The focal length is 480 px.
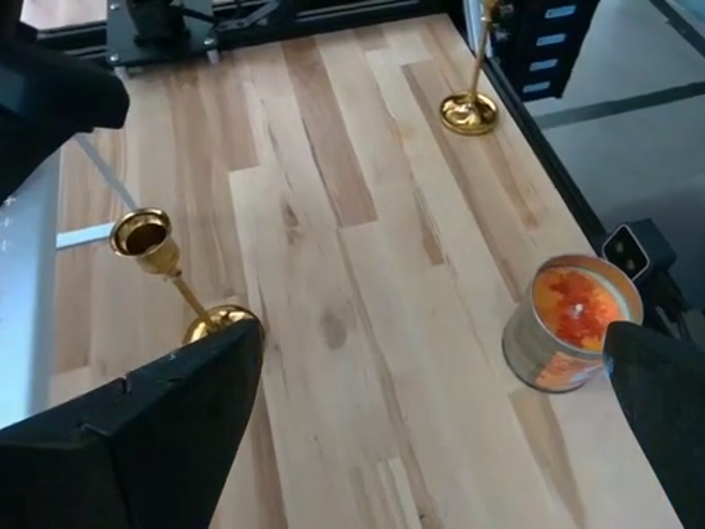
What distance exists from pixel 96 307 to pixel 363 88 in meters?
0.367

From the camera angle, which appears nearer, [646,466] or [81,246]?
[646,466]

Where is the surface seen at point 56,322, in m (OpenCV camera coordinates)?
(-0.252, 0.050, 0.428)

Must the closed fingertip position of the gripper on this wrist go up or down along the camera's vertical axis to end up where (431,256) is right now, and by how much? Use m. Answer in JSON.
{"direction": "up", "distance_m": 0.028}

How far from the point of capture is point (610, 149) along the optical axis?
1.662m

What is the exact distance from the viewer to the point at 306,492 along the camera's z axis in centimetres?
34.2

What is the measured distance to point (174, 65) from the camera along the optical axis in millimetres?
608

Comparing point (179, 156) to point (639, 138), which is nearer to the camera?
point (179, 156)

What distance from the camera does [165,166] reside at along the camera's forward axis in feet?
1.700

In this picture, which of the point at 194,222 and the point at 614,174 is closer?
the point at 194,222

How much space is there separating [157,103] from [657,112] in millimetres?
1887

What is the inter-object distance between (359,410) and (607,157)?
5.390 ft

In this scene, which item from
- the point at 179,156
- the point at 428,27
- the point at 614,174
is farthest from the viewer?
the point at 614,174

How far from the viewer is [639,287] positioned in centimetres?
38.1

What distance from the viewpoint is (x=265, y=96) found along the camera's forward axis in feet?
1.868

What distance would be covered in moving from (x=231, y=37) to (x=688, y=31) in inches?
91.25

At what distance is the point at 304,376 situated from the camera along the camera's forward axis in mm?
388

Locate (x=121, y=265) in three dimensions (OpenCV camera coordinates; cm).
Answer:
(-21.1, 0.1, 45.6)

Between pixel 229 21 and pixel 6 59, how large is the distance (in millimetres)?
428

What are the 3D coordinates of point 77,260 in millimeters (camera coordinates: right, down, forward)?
(-253, -3, 461)

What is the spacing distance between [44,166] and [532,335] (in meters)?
0.335

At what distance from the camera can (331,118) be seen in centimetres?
54.5

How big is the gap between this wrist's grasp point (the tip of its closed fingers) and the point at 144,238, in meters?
0.223

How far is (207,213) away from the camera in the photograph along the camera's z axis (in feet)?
1.581

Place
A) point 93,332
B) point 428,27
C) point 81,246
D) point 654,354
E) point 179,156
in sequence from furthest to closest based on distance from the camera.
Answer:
point 428,27
point 179,156
point 81,246
point 93,332
point 654,354

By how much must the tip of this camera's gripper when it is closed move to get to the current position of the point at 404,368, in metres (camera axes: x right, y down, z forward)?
(0.023, 0.064, 0.278)

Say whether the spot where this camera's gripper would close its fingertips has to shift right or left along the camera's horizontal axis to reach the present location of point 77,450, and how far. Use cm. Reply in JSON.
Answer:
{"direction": "left", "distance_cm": 5.2}
